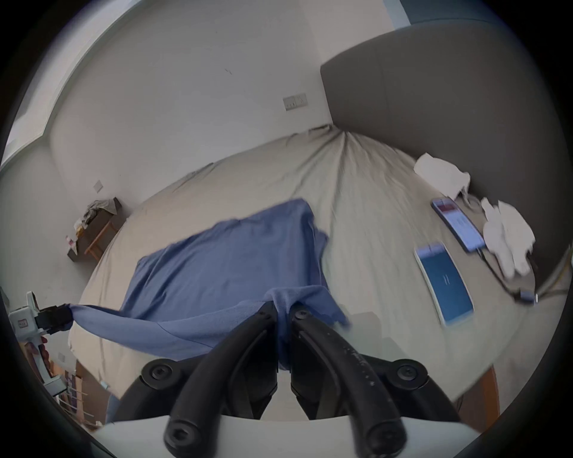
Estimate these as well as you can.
What's the depth to the spot at pixel <162, 214> in centimeters? Roughly is fine.
approx. 78 centimeters

Quick one: depth of the spot at pixel <270, 99> in centimeters? Roughly is fine.
approx. 100 centimeters

From where the camera sits, does the spot at pixel <346, 156> lie nearer than the spot at pixel <179, 143>?
yes

What's the camera's distance to the spot at pixel <205, 143> in centimeters? Roughly is fine.
approx. 113 centimeters

